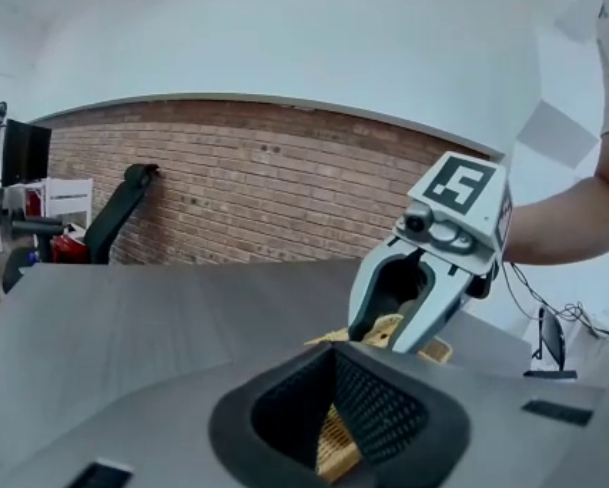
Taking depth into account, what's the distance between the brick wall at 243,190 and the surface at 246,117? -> 0.398 m
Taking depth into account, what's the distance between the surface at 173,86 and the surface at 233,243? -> 0.971 m
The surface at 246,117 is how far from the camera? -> 1.048 m
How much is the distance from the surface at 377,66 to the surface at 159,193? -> 1.447 m
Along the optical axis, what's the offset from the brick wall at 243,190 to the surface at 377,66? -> -0.405 m
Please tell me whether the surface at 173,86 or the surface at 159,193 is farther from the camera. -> The surface at 159,193
